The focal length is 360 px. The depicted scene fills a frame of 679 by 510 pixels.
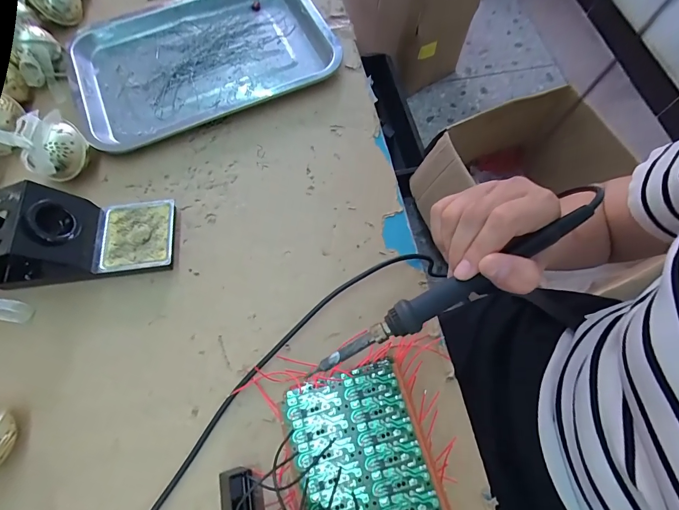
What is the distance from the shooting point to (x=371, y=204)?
37.4cm

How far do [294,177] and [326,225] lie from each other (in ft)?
0.216

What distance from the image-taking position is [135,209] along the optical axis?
36.0cm

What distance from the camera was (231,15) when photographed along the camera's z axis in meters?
0.465

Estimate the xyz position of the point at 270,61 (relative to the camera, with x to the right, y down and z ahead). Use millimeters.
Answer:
(-86, -242, 440)

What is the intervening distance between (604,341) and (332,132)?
1.118 feet

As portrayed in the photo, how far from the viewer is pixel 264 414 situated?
0.305 meters

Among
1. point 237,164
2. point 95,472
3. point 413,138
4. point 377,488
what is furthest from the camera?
point 413,138

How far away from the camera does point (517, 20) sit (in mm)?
1665

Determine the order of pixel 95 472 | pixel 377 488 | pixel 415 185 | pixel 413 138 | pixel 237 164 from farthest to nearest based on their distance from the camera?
1. pixel 413 138
2. pixel 415 185
3. pixel 237 164
4. pixel 95 472
5. pixel 377 488

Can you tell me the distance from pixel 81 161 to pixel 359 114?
30.1 centimetres

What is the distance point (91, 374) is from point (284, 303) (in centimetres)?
17.2

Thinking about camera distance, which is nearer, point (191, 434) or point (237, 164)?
point (191, 434)

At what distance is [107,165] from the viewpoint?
0.391 metres

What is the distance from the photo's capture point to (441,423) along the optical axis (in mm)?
304

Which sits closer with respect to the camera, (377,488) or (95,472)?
(377,488)

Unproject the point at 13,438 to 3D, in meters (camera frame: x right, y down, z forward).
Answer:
(-0.252, 0.142, 0.283)

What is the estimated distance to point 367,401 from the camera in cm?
27.6

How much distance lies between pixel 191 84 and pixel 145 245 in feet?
0.704

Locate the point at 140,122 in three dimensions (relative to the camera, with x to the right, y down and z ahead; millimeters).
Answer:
(-232, -154, 413)

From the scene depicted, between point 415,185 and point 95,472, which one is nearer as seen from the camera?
point 95,472

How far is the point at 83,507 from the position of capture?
0.935 feet

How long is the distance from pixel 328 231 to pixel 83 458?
27.8 centimetres
